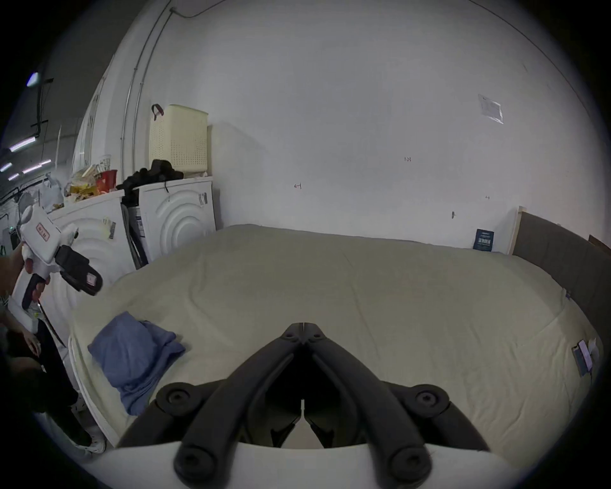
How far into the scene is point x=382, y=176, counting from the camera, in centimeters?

Point x=382, y=176 sits about 91.5 centimeters away.

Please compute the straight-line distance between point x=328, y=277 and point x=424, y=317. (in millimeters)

Estimated: 308 millimeters.

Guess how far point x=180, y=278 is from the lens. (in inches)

The depth is 20.0 inches.

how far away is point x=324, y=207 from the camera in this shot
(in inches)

Roughly 42.1 inches from the viewpoint.

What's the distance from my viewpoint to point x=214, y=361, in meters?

Its depth is about 0.260 meters.

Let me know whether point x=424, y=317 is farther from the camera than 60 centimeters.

Nope.

